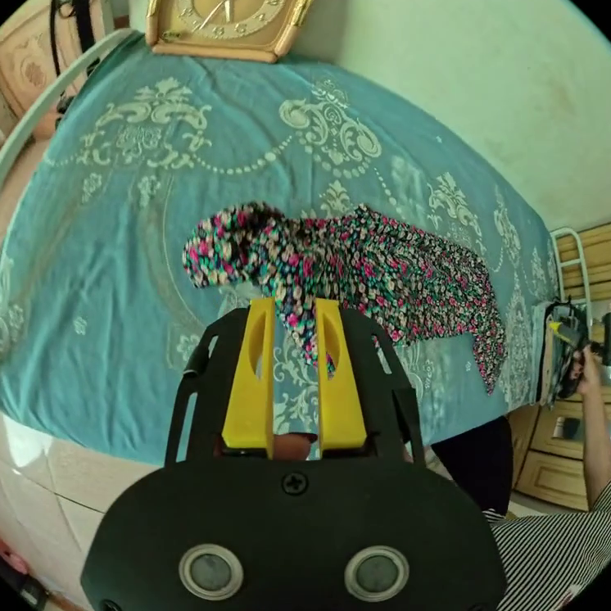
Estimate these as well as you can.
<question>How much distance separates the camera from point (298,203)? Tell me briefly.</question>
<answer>The camera is 40.5cm from point (298,203).</answer>
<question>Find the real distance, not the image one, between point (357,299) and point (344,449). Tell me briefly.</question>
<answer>They're about 36.3cm apart.</answer>
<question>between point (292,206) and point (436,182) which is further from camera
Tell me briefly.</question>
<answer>Point (436,182) is farther.</answer>
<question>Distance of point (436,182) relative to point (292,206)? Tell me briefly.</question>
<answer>Just about 49.1cm.</answer>
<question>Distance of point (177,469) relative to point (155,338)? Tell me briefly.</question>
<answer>roughly 31.0cm</answer>
